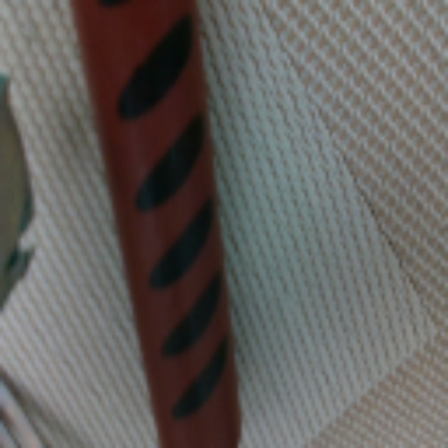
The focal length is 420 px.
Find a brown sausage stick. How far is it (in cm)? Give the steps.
Location: (173, 229)
Edge pixels: (122, 227), (216, 217)
Size in the image = √((216 − 122)² + (227 − 217)²) = 95 px
Actual size ≈ 1.5 cm
Depth = focal length × actual size / size in the image = 420 × 1.5 / 95 = 6.6 cm
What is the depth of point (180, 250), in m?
0.068
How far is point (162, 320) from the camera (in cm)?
7.2
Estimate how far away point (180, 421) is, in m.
0.080
